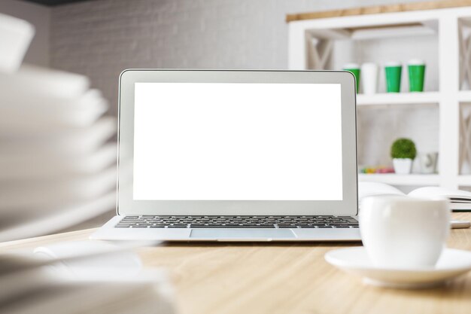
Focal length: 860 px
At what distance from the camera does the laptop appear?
44.9 in
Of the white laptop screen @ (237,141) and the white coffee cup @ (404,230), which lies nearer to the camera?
the white coffee cup
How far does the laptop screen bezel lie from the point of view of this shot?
44.5 in
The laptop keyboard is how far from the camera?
42.7 in
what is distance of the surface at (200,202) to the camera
44.3 in
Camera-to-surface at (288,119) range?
45.0 in
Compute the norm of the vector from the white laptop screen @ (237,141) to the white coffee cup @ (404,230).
14.9 in
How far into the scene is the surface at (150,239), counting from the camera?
39.3 in
